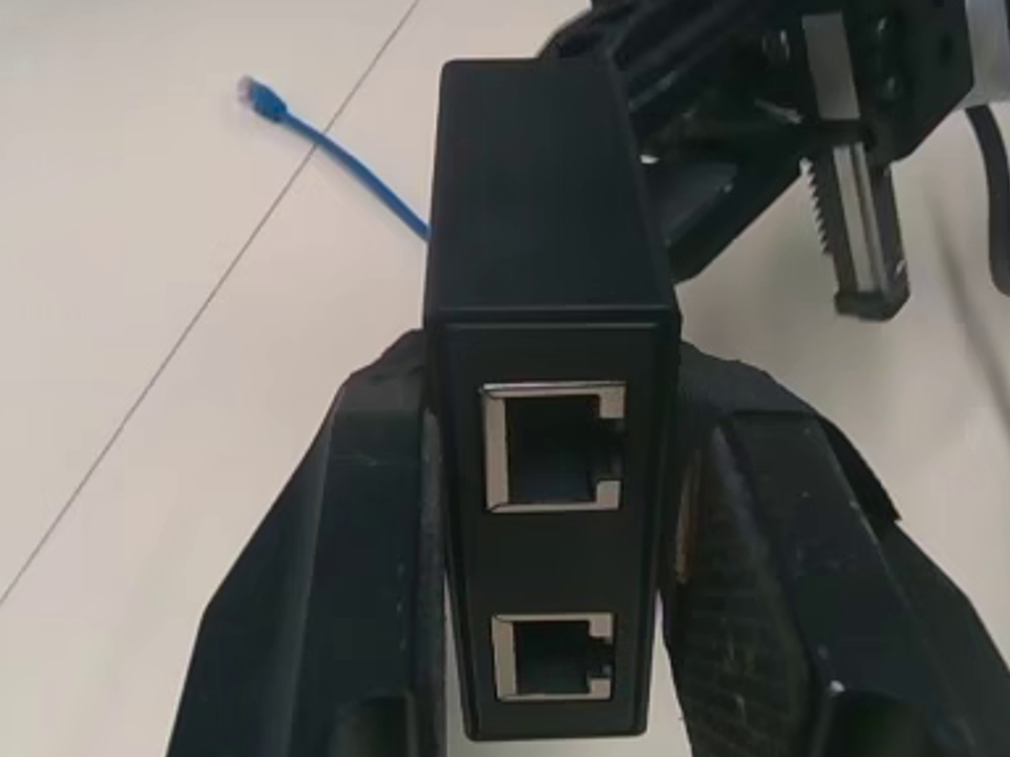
Give a pixel on the small black box, and its distance along the optical axis in centimetres.
=> 545,285, 8.4 centimetres
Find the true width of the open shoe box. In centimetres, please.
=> not visible
